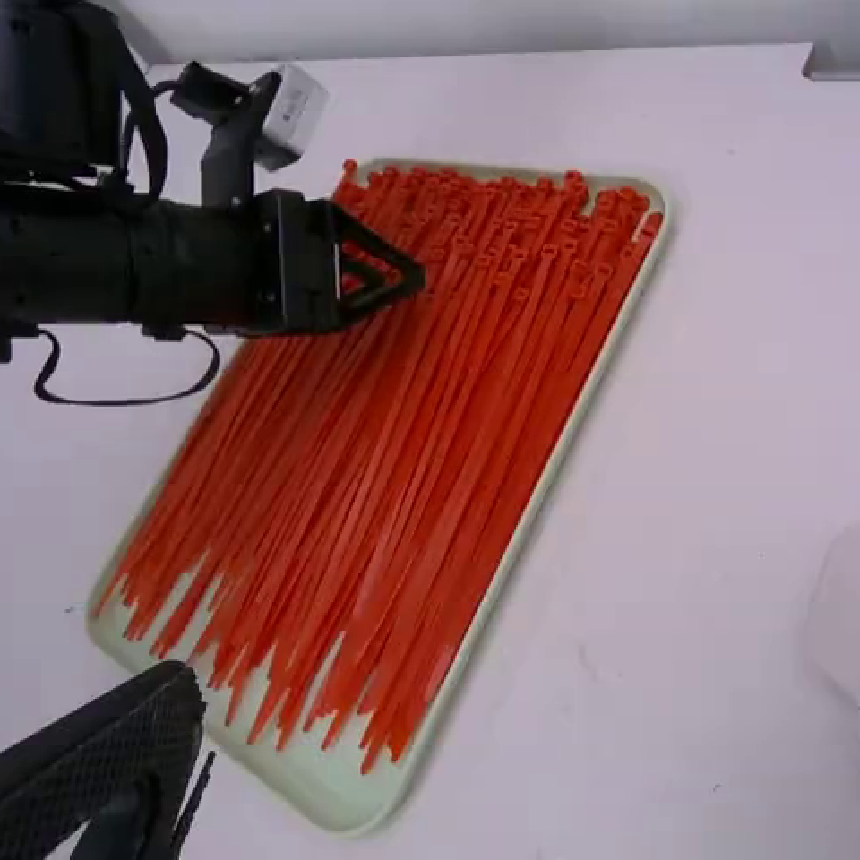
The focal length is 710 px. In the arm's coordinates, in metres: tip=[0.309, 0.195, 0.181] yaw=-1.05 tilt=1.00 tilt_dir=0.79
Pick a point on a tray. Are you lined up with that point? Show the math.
Tray: at (341, 808)
Going straight down, the gripper lands at: (751, 770)
Error right in the picture: about -0.186 m
Error up in the picture: about -0.012 m
Picture right, in the arm's axes = (cos(yaw), sin(yaw)) = (cos(-1.05), sin(-1.05)) = (0.498, -0.867)
Picture up, in the arm's axes = (-sin(yaw), cos(yaw)) = (0.867, 0.498)
Move = error right * picture right + error up * picture up = -0.186 * (0.498, -0.867) + (-0.012) * (0.867, 0.498) = (-0.103, 0.155) m
Target = tip + move = (0.309, 0.195) + (-0.103, 0.155) = (0.206, 0.350) m
Length of the move = sqrt((-0.103)^2 + 0.155^2) = 0.186 m
Lined up (within 0.02 m)? 0.186 >= 0.02, so no
